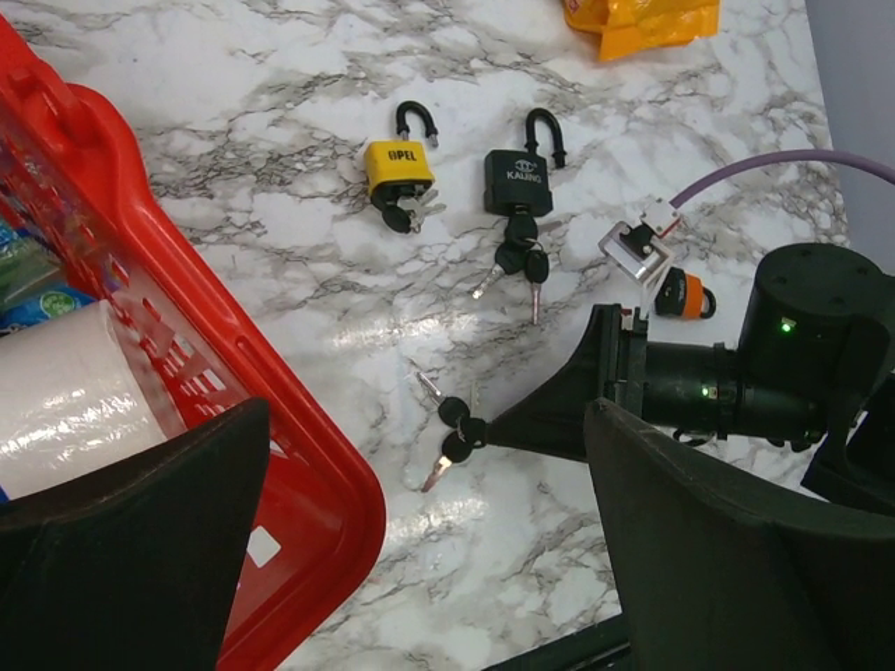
Question: how much to nudge the hand left or right for the black padlock near (518, 181)
Measure in centimetres.
Answer: right by 6.1

Question: How far ahead along the tool axis is the black padlock near (518, 181) from the TCP? Measure in centimetres. Digits only.
Answer: 30.8

